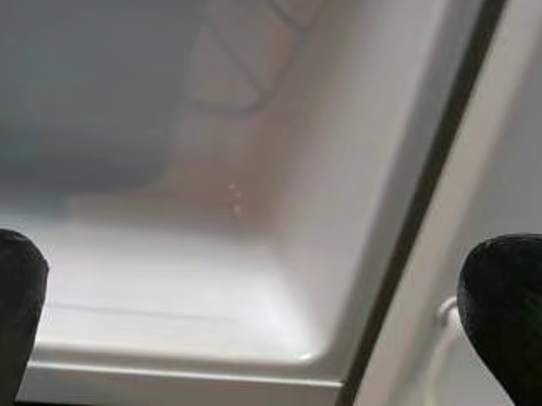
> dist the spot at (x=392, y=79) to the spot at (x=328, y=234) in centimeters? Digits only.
8.5
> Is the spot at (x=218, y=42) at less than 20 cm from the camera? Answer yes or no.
no
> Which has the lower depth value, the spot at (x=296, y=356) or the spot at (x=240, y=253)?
spot at (x=296, y=356)
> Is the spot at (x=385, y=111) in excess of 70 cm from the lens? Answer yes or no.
no
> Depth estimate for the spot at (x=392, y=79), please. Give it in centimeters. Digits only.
30.2
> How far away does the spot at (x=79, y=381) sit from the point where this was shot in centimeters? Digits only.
30.1
